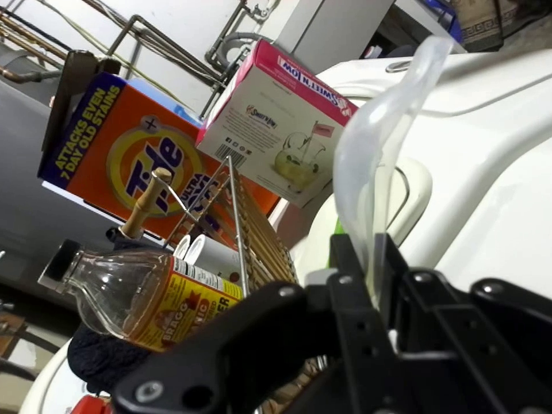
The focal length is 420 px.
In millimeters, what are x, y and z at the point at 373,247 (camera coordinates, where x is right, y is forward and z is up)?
(35, 152, -15)

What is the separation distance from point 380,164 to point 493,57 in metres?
0.399

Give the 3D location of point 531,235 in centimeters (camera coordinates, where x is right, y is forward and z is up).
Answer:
(14.8, 24.0, -1.6)

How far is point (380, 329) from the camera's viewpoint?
0.095 metres

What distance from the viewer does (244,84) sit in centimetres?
41.2

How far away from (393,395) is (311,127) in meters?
0.386

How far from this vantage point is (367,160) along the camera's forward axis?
15.3 centimetres

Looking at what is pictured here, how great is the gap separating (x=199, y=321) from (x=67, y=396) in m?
0.306

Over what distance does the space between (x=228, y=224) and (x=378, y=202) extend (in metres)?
0.335

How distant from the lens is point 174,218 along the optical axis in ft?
1.836

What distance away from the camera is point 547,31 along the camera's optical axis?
5.661 ft

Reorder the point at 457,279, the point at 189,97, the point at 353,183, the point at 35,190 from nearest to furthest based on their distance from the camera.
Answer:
the point at 353,183
the point at 457,279
the point at 35,190
the point at 189,97

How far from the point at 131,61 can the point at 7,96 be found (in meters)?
0.894

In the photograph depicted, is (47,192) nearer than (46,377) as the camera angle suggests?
No

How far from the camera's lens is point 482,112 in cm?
35.1

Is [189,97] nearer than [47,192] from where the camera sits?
No

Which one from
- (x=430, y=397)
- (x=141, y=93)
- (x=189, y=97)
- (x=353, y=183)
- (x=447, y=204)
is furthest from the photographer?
(x=189, y=97)

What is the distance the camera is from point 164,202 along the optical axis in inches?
21.78

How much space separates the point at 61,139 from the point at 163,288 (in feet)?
1.009

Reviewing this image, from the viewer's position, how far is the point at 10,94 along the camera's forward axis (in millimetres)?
1087

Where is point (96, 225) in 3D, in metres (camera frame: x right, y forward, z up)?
(-0.465, 1.105, -0.047)

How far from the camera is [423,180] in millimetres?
331

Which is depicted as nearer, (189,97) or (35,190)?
(35,190)
